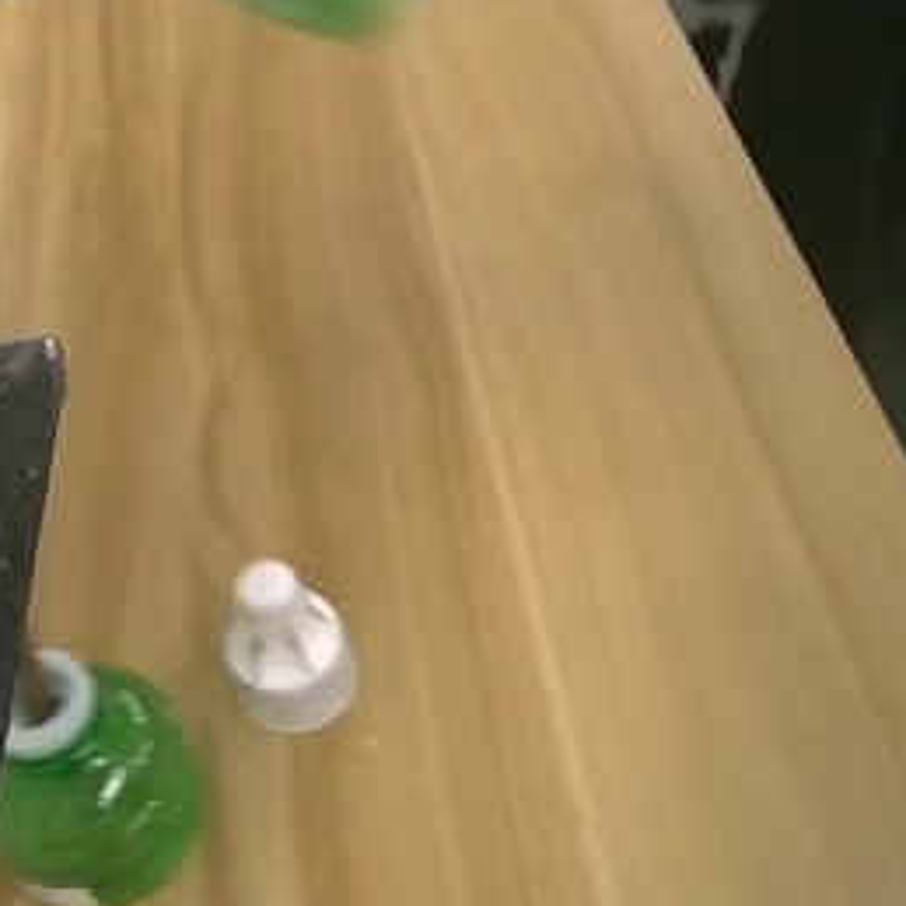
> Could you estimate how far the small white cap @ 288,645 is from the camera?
The depth is 0.298 meters.
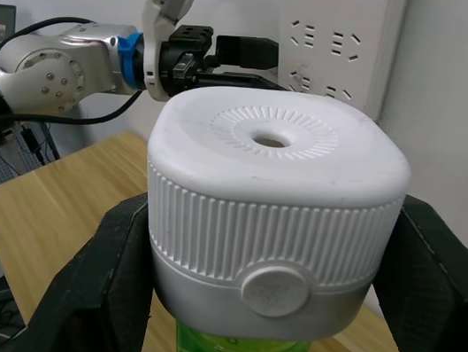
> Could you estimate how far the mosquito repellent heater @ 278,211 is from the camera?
The depth is 0.061 meters.
